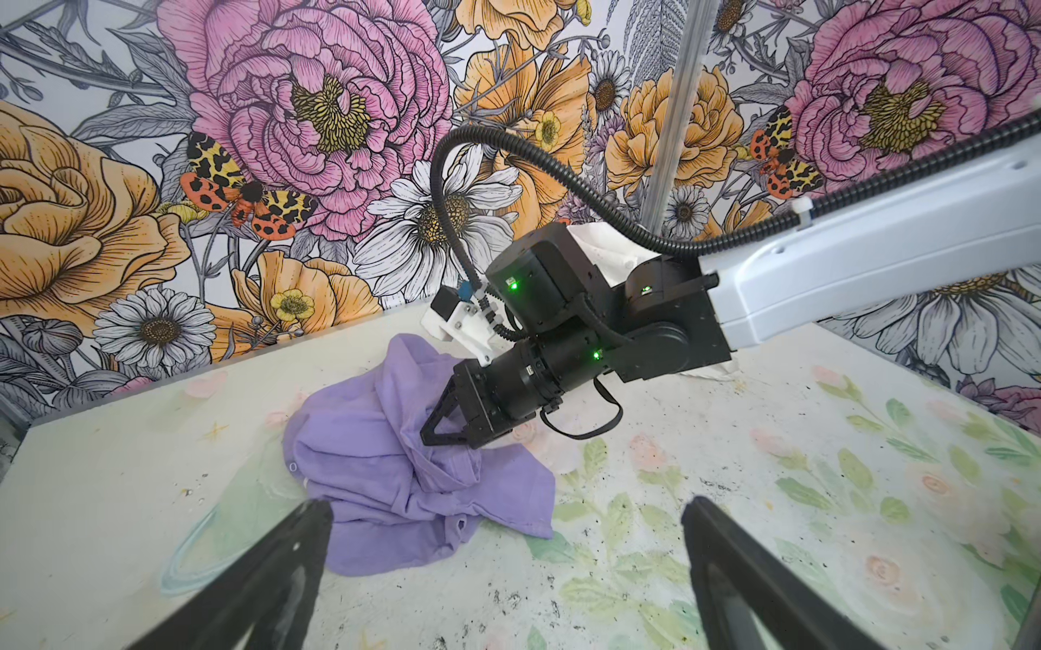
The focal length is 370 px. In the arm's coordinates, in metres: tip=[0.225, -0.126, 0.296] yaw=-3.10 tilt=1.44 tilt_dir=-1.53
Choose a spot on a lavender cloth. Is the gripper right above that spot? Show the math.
Lavender cloth: at (413, 495)
Where the gripper would land: below the image
Error right in the image: about -0.091 m
Error up in the image: about 0.162 m
Image right, in the arm's axes = (cos(yaw), sin(yaw)) = (cos(-3.10), sin(-3.10)) = (-0.999, -0.042)
Image up, in the arm's axes = (-sin(yaw), cos(yaw)) = (0.042, -0.999)
Move = error right * image right + error up * image up = -0.091 * (-0.999, -0.042) + 0.162 * (0.042, -0.999) = (0.098, -0.158) m
Target = tip + move = (0.225, -0.126) + (0.098, -0.158) = (0.323, -0.284) m
Distance to move = sqrt(0.098^2 + (-0.158)^2) = 0.186 m
Lined up (within 0.02 m)? 0.186 >= 0.02, so no
